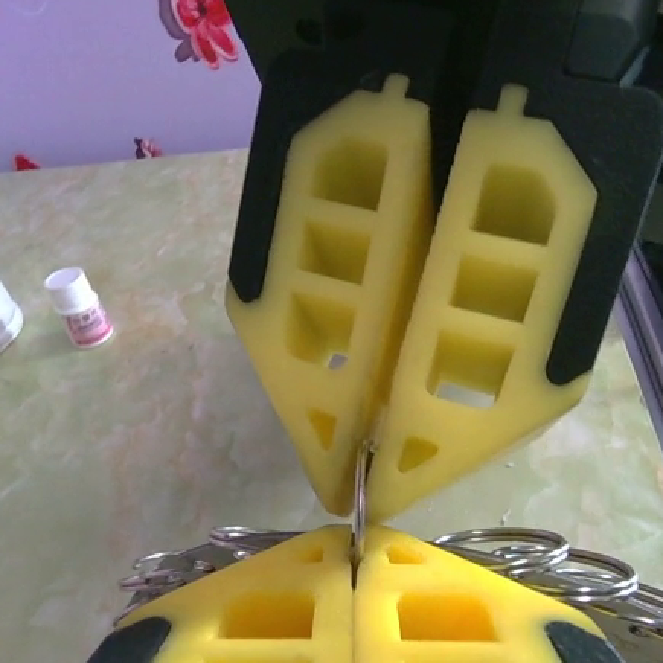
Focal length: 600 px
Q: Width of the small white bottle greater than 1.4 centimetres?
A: Yes
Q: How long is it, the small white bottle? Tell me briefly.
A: 5.6 centimetres end to end.
